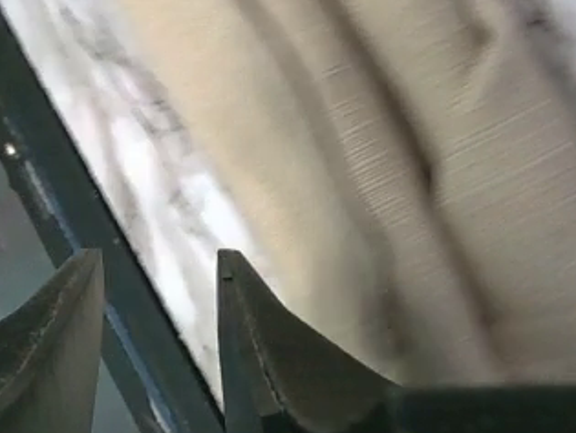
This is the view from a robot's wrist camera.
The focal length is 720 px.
1. Who is nearer to the camera, the point at x=8, y=6 or the point at x=330, y=232?
The point at x=330, y=232.
2. The point at x=542, y=306 closer than 70 millimeters to the lens?
No.
3. the camera and the point at x=487, y=220 more than 62 millimeters apart?
Yes.
